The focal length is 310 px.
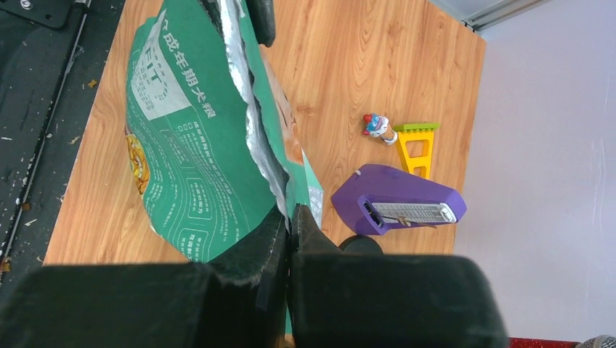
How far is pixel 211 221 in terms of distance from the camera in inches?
8.32

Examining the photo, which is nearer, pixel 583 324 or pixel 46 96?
pixel 46 96

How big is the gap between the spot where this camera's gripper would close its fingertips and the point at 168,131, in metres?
0.116

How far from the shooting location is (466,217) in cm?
67.6

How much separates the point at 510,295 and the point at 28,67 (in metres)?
0.803

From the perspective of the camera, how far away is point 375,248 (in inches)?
22.23

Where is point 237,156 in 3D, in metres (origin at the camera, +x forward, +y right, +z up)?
(0.172, -0.037, 0.009)

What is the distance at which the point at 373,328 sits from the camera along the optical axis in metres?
0.030

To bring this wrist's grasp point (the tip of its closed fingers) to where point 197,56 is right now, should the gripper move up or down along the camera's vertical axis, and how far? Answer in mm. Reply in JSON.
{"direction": "up", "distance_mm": 77}

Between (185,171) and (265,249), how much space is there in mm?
153

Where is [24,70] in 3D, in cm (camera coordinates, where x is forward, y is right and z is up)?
(35.5, -32.2, 11.7)

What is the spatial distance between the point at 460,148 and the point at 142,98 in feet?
2.196

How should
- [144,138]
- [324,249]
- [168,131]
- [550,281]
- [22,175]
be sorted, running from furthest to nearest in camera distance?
[550,281] > [22,175] > [144,138] > [168,131] > [324,249]

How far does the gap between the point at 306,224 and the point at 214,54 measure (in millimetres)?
95

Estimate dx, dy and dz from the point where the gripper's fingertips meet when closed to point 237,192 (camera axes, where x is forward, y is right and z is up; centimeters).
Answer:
(3.7, -3.4, 0.6)

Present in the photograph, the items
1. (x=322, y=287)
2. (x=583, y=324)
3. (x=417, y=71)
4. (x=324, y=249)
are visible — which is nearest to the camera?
(x=322, y=287)

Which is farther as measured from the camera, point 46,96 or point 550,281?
point 550,281

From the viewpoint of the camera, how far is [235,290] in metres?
0.043

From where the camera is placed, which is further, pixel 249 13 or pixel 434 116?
pixel 434 116

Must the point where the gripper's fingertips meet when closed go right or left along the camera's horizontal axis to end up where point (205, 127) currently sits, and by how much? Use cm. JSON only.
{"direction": "left", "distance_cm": 5.1}

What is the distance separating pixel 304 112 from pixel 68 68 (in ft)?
1.065

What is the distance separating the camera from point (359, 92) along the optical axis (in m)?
0.571

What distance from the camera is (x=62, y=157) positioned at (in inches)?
14.91

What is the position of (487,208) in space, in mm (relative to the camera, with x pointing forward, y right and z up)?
(640, 378, -75)

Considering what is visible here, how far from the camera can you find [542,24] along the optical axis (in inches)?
24.99

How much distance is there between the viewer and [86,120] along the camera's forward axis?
39.1 centimetres

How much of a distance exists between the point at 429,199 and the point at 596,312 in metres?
0.327
